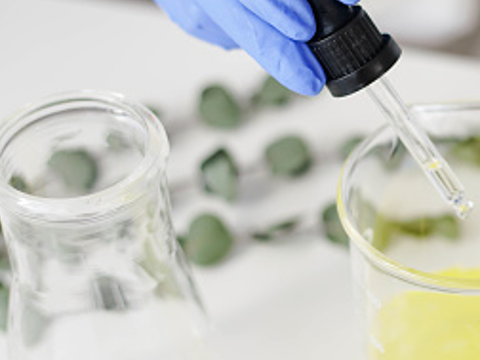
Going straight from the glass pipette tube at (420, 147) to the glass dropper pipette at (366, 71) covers 0.043 metres.
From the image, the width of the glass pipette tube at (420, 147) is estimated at 0.006 metres.
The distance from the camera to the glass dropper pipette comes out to 0.430 metres.
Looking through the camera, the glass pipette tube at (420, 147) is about 0.466 metres away.
